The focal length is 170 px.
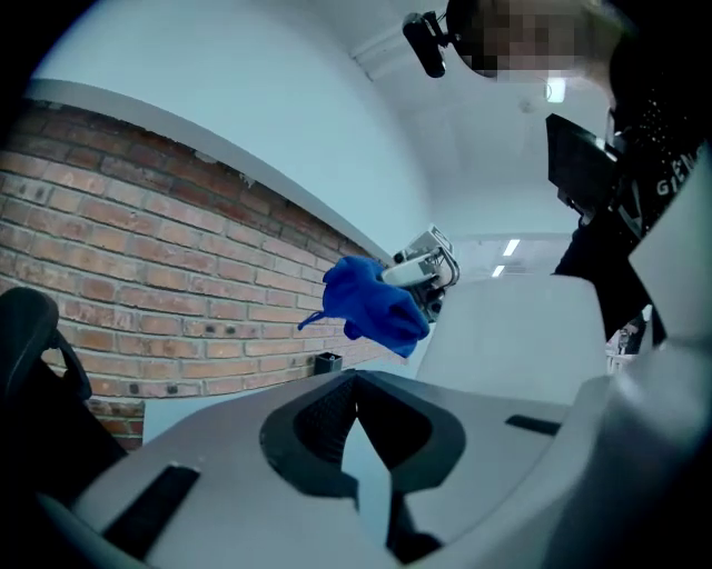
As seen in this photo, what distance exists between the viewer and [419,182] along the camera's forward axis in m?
1.683

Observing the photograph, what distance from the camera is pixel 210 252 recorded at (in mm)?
385

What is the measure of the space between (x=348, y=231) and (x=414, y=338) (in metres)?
0.671

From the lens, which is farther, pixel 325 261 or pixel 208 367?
pixel 325 261

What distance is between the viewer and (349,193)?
2.193ft

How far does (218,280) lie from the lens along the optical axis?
40.7 cm

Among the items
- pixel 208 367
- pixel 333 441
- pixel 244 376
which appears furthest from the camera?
pixel 244 376

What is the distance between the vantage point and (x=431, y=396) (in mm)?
72

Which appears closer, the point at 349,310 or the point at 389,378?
the point at 389,378

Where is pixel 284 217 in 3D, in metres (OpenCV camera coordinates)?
(-0.263, -0.259, 0.575)

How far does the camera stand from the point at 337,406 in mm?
82

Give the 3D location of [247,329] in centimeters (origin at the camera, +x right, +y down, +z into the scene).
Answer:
(-34.3, 13.9, 47.7)

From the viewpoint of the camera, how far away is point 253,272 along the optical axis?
49.4 cm

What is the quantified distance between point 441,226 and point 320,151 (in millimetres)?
1977

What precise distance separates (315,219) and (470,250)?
462.8 centimetres

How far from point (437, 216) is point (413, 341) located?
2397 mm

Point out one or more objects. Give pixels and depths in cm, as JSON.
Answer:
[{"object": "cloth", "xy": [372, 300], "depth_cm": 15.7}]

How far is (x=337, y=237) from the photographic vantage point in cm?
81.8
